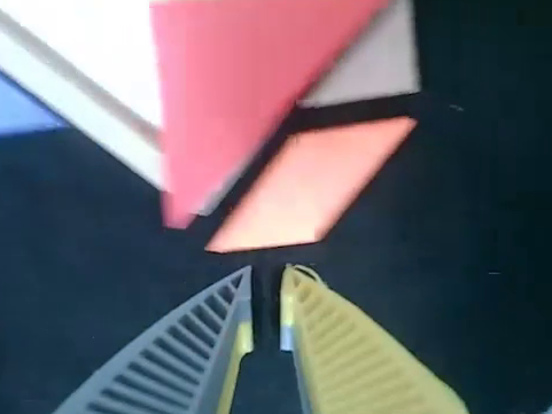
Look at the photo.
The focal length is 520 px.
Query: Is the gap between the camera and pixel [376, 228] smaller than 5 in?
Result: No.
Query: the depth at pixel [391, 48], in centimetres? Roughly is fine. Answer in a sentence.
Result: From the lens, pixel [391, 48] is about 15 cm away.
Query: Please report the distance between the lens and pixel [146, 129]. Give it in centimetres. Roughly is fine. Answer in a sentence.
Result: In this image, the depth of pixel [146, 129] is roughly 17 cm.
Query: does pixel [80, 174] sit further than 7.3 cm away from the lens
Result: Yes.
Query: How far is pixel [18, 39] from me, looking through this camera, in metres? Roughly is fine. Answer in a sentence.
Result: Along the camera's viewing axis, pixel [18, 39] is 0.17 m out.
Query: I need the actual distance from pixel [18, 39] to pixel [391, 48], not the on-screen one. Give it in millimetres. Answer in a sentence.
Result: The Euclidean distance from pixel [18, 39] to pixel [391, 48] measures 118 mm.
